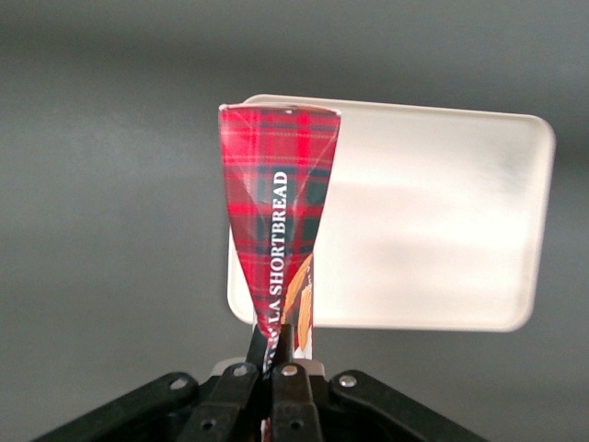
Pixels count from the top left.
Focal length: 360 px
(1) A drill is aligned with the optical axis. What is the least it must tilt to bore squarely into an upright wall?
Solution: 83°.
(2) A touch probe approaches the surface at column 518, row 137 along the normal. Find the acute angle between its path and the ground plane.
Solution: 90°.
